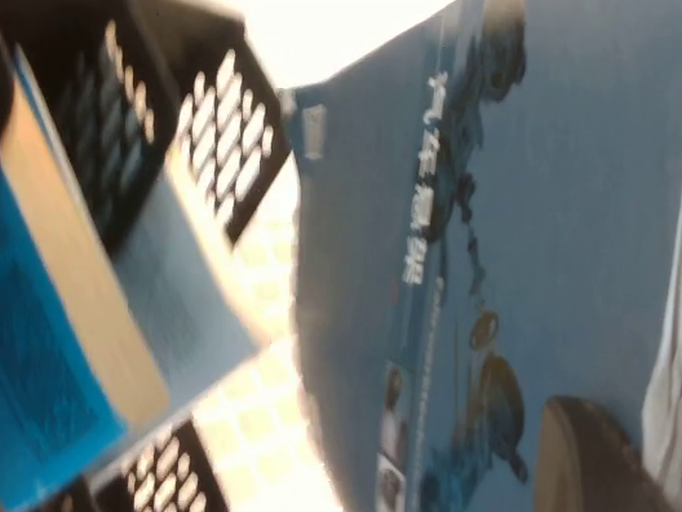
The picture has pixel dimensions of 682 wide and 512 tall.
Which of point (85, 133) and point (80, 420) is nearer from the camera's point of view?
point (80, 420)

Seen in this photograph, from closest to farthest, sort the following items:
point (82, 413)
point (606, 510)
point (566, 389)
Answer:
1. point (606, 510)
2. point (566, 389)
3. point (82, 413)

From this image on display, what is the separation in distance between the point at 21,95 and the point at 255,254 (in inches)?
20.63

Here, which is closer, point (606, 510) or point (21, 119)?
point (606, 510)

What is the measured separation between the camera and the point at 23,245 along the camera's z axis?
29.7 centimetres

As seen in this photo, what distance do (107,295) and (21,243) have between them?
37 millimetres

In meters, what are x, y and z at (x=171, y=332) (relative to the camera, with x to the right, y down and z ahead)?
(-0.085, 0.039, 0.392)

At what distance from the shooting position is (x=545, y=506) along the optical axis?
0.352ft

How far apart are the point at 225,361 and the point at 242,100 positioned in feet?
0.629

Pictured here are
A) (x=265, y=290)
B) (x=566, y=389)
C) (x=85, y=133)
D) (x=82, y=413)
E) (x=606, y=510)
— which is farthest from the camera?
(x=265, y=290)

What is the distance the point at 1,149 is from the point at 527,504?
0.251 metres

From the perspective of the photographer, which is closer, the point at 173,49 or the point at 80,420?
the point at 80,420

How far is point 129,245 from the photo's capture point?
1.309 ft

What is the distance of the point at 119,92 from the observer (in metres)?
0.396

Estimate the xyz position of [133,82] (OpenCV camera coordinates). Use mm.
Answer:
(-103, -87, 390)

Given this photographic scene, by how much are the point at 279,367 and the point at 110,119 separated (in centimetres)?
43.1

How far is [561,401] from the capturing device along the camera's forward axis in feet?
0.364

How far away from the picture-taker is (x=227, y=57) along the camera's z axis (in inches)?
19.07

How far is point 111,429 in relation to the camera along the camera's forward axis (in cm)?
28.1

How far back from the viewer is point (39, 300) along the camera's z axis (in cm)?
29.6

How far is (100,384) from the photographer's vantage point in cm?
28.0

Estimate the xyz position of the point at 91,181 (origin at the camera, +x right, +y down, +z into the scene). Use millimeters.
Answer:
(-131, -39, 410)

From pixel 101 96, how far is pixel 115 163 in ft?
0.118
